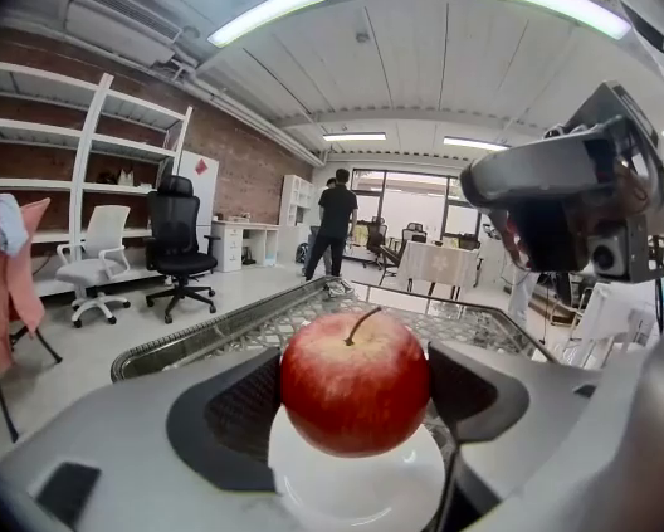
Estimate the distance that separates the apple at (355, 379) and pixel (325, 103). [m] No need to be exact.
About 3.4 m
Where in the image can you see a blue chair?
Not in view
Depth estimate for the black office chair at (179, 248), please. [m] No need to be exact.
About 1.4 m
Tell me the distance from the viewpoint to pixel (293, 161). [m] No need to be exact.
About 3.9 m
